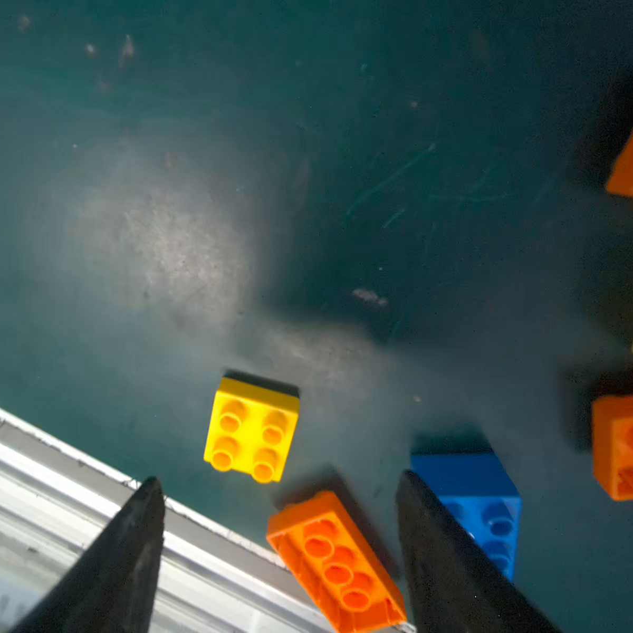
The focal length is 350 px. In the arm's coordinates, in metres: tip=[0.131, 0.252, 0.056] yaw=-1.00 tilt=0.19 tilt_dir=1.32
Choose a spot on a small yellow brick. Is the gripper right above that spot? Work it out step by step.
Small yellow brick: at (252, 430)
Going straight down, the gripper lands at: (282, 400)
Gap right in the picture ≈ -0.010 m
Gap up in the picture ≈ -0.012 m
Picture right, in the arm's axes = (cos(yaw), sin(yaw)) = (cos(-1.00), sin(-1.00)) = (0.540, -0.841)
Picture up, in the arm's axes = (-sin(yaw), cos(yaw)) = (0.841, 0.540)
Move = gap right × picture right + gap up × picture up = -0.010 × (0.540, -0.841) + (-0.012) × (0.841, 0.540) = (-0.015, 0.002) m
Goal = tip + move = (0.131, 0.252) + (-0.015, 0.002) = (0.116, 0.254) m
Distance to move = √((-0.015)² + 0.002²) = 0.015 m
Lined up (within 0.02 m)? 0.015 < 0.02, so yes
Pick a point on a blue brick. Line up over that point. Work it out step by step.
Blue brick: at (476, 504)
Going straight down, the gripper lands at: (282, 400)
Gap right in the picture ≈ 0.068 m
Gap up in the picture ≈ -0.025 m
Picture right, in the arm's axes = (cos(yaw), sin(yaw)) = (cos(-1.00), sin(-1.00)) = (0.540, -0.841)
Picture up, in the arm's axes = (-sin(yaw), cos(yaw)) = (0.841, 0.540)
Move = gap right × picture right + gap up × picture up = 0.068 × (0.540, -0.841) + (-0.025) × (0.841, 0.540) = (0.016, -0.071) m
Goal = tip + move = (0.131, 0.252) + (0.016, -0.071) = (0.147, 0.181) m
Distance to move = √(0.016² + (-0.071)²) = 0.073 m
Lined up before the move (within 0.02 m)? 0.073 ≥ 0.02, so no
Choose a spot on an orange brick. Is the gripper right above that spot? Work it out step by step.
Orange brick: at (336, 559)
Going straight down, the gripper lands at: (282, 400)
Gap right in the picture ≈ 0.024 m
Gap up in the picture ≈ -0.068 m
Picture right, in the arm's axes = (cos(yaw), sin(yaw)) = (cos(-1.00), sin(-1.00)) = (0.540, -0.841)
Picture up, in the arm's axes = (-sin(yaw), cos(yaw)) = (0.841, 0.540)
Move = gap right × picture right + gap up × picture up = 0.024 × (0.540, -0.841) + (-0.068) × (0.841, 0.540) = (-0.044, -0.057) m
Goal = tip + move = (0.131, 0.252) + (-0.044, -0.057) = (0.087, 0.195) m
Distance to move = √((-0.044)² + (-0.057)²) = 0.072 m
Lined up (within 0.02 m)? 0.072 ≥ 0.02, so no
